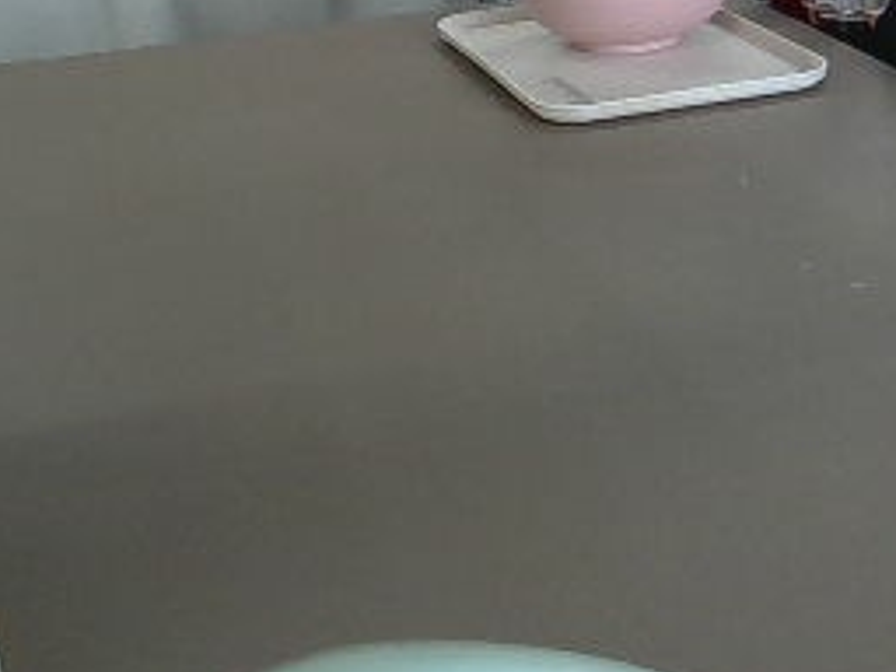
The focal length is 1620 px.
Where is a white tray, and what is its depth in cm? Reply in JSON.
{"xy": [733, 57], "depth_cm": 120.5}
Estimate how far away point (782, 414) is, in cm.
69.9
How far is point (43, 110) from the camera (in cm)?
126.6
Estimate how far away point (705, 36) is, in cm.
126.5
